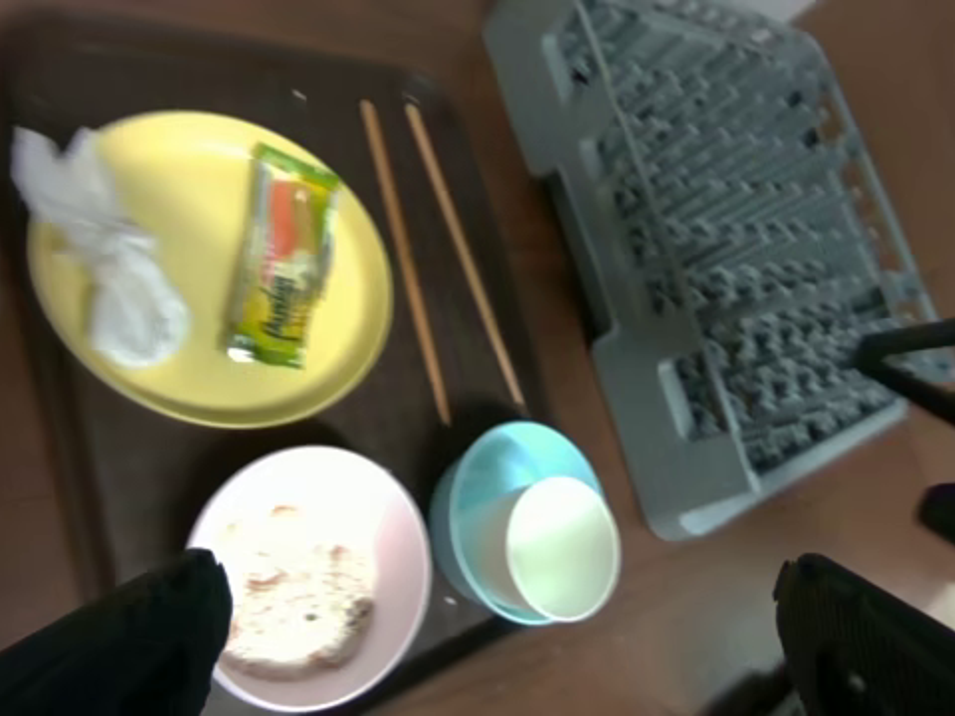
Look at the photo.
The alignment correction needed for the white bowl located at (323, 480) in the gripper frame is 9.5cm to the left and 13.6cm down.
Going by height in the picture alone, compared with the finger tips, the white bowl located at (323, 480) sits higher.
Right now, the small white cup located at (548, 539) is 26.5cm from the gripper tips.
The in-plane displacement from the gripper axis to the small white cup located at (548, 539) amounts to 2.5cm to the right and 17.1cm down.
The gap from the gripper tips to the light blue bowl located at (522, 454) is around 33.8cm.
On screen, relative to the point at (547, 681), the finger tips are higher.
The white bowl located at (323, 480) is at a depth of 34.2cm.
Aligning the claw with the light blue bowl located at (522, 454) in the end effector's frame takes 1.3cm to the right and 17.5cm down.
